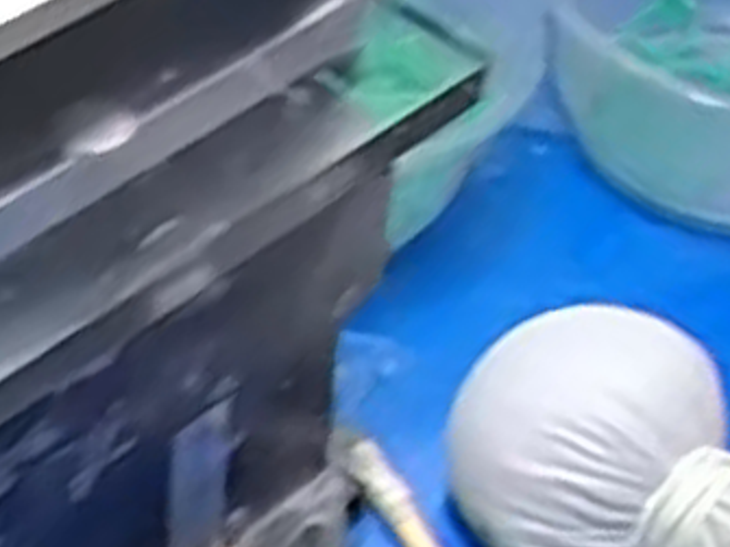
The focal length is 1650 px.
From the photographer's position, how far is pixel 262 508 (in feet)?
1.204

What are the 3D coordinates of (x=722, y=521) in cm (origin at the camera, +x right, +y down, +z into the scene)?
(7.6, 5.3, 34.8)

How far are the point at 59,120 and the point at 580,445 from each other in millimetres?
151

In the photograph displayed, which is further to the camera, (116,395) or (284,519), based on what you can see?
(284,519)

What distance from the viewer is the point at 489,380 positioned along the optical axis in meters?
0.370

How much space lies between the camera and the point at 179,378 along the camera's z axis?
29.8 cm

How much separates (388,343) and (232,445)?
9.8 cm

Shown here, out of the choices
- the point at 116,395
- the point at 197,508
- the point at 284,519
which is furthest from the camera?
the point at 284,519

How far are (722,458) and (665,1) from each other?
20.4 centimetres

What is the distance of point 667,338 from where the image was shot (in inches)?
14.50

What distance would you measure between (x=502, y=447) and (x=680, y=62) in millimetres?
200

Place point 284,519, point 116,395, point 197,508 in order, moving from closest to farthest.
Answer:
point 116,395
point 197,508
point 284,519

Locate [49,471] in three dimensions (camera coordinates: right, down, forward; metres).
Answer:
(-0.054, 0.034, 0.277)

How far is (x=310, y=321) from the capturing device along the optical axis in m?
0.325

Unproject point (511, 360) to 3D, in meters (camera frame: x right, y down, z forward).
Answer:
(0.033, 0.020, 0.372)

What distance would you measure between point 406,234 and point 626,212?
7.1cm

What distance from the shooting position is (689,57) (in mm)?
518

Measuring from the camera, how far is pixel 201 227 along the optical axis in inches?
11.12

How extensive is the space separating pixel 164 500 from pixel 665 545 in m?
0.111

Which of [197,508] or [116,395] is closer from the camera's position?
[116,395]

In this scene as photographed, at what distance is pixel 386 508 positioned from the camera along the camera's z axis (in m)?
0.384

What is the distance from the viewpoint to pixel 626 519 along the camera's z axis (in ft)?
1.161
